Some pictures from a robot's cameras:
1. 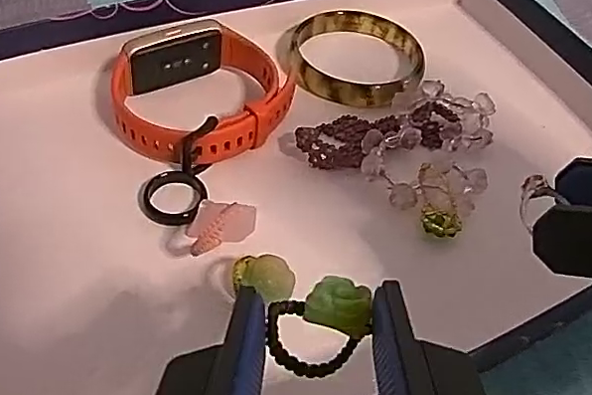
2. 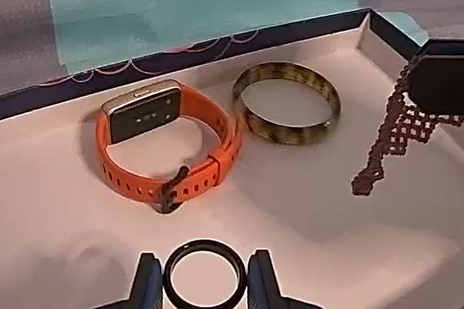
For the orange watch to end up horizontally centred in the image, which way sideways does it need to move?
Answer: right
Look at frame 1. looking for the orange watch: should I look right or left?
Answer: left
